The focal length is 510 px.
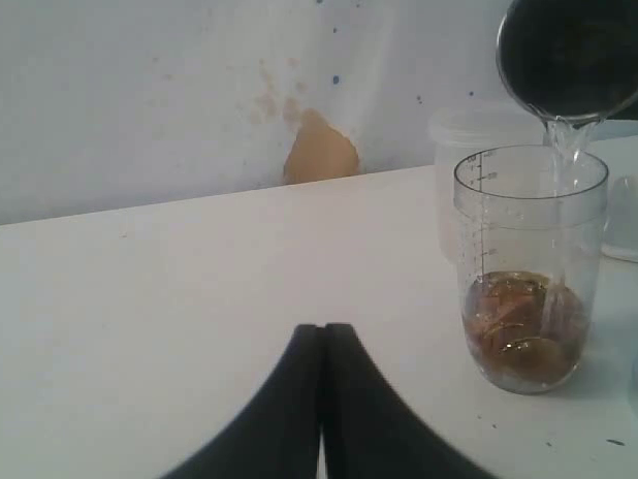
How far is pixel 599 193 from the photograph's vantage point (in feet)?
0.903

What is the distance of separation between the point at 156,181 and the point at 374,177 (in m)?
0.307

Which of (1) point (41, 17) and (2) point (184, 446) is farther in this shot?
(1) point (41, 17)

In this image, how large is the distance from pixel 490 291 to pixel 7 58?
2.052 ft

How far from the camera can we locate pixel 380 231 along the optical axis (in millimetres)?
567

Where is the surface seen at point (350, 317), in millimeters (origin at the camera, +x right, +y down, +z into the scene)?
(27, 67, 442)

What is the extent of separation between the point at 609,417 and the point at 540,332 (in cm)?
7.3

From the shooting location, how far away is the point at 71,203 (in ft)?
2.369

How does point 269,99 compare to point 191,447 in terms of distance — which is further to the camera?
point 269,99

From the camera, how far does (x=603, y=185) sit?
0.275m

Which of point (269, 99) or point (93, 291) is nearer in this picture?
point (93, 291)

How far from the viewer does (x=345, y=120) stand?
69.6cm

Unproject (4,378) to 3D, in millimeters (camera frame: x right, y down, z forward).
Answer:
(-261, 115, 430)

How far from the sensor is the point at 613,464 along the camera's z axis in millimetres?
300

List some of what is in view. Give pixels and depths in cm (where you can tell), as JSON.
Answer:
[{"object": "measuring cup", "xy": [529, 272], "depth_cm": 29.5}, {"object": "tumbler", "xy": [575, 48]}, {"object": "frosted plastic cup", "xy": [465, 136], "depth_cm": 41.5}, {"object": "tan stain", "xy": [319, 152], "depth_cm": 71.6}]

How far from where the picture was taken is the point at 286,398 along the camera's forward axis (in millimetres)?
84

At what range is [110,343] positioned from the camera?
0.453 m

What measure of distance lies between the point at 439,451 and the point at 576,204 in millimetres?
237
